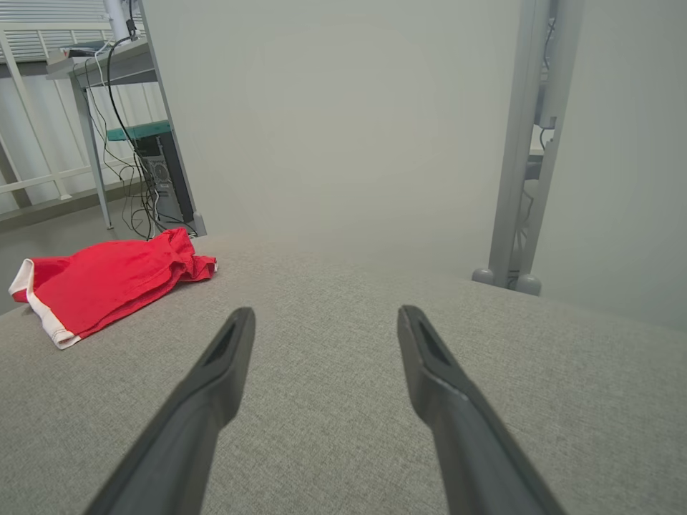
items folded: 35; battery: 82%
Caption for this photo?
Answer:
Red cloth before a gripper
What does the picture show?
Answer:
A two-fingered gripper faces a grey fabric-like surface with a crumpled red and white cloth on the left, pale panels behind it, and a desk with cables in the background.
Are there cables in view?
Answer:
Yes, dark cables hang near the desk in the background.
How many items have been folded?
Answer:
35 items have been folded.
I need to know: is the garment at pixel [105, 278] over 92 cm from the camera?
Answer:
No.
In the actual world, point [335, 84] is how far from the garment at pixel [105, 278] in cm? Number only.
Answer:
54.7
